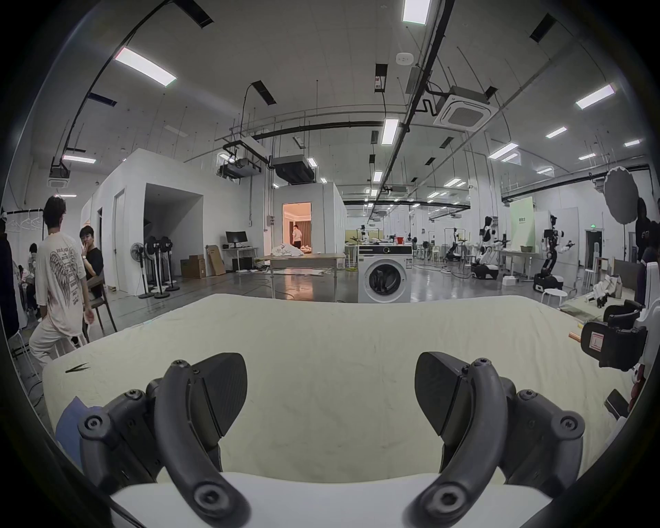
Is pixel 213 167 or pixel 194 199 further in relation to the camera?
pixel 213 167

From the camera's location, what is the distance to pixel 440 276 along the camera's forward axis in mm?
4514

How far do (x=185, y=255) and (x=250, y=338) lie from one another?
5.74 metres

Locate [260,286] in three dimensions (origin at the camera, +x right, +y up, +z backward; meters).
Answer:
(-1.477, -0.454, -3.899)

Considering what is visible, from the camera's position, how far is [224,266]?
5449 mm

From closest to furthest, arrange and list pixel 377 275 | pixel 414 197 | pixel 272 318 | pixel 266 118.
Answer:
pixel 272 318 < pixel 377 275 < pixel 266 118 < pixel 414 197

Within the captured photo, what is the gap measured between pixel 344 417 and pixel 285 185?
25.115ft

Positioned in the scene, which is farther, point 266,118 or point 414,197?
point 414,197

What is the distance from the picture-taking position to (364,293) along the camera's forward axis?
2.04 m

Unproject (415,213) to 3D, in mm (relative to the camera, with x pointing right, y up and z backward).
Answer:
(3384, 2052, -7161)

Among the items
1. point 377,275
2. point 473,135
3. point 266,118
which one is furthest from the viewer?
point 266,118

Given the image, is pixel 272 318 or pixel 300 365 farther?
pixel 272 318

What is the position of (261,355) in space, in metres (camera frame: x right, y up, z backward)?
(-0.194, -0.257, -0.488)

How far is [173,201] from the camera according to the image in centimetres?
426.3

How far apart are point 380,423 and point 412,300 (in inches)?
108.54

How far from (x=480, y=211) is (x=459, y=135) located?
3.11 meters

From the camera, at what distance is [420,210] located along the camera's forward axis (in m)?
7.12

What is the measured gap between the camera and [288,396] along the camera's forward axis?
340 mm

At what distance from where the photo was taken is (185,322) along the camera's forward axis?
634 mm

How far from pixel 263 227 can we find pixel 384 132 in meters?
4.74

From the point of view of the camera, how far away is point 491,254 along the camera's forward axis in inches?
152.82

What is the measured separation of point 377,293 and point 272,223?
19.184ft

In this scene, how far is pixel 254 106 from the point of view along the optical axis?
14.217 feet
